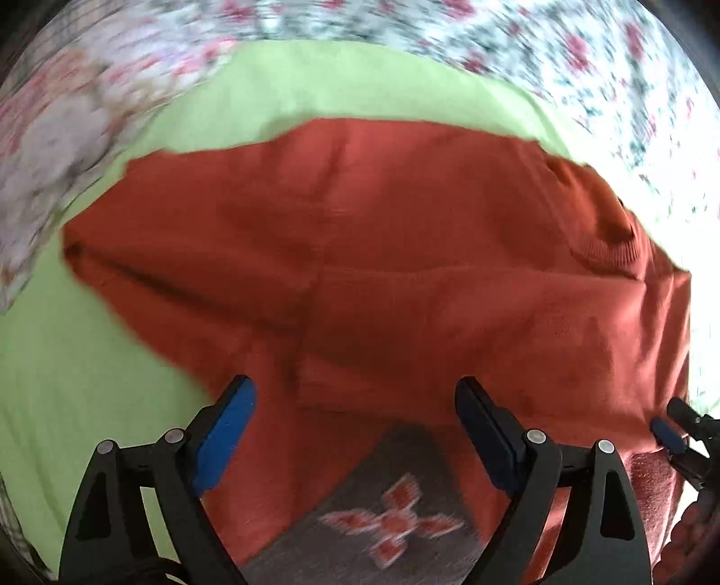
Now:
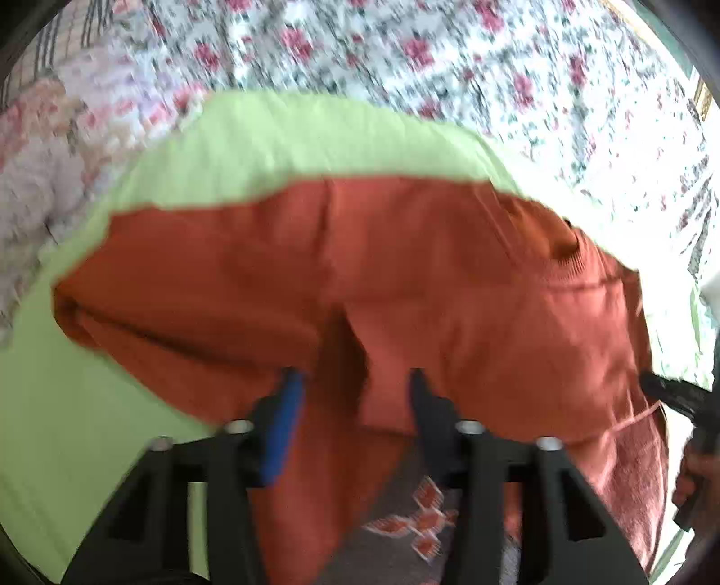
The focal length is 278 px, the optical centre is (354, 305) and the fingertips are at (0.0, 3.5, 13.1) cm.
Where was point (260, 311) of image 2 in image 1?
[249, 256]
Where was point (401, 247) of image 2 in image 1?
[424, 199]
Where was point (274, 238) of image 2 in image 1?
[279, 178]
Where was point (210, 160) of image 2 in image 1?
[230, 106]
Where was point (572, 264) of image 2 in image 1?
[624, 250]
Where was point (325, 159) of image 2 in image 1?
[352, 104]
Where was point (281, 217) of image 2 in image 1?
[289, 156]
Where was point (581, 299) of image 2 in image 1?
[627, 292]
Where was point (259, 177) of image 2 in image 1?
[278, 120]
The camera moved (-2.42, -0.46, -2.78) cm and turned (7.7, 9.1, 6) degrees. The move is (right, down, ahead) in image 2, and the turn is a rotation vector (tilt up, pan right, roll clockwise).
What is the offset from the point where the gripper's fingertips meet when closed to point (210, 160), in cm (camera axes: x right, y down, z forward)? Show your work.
In image 1: (230, 106)
Lens distortion: too large to triangulate
Estimated depth ≈ 22.5 cm
Right of the camera ≈ -14.5 cm
Down from the camera ≈ -14.6 cm
From the fingertips = (right, down, depth) − fingertips = (-14.5, -14.6, 22.5) − (0.0, 3.5, 13.1) = (-14.5, -18.1, 9.4) cm
Between the fingers? no
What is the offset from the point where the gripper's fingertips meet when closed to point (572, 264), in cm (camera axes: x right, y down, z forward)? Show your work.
In image 1: (624, 250)
Lens distortion: too large to triangulate
Estimated depth ≈ 22.4 cm
Right of the camera ≈ 22.8 cm
Down from the camera ≈ -4.3 cm
From the fingertips = (right, down, depth) − fingertips = (22.8, -4.3, 22.4) − (0.0, 3.5, 13.1) = (22.8, -7.8, 9.3) cm
Between the fingers? no
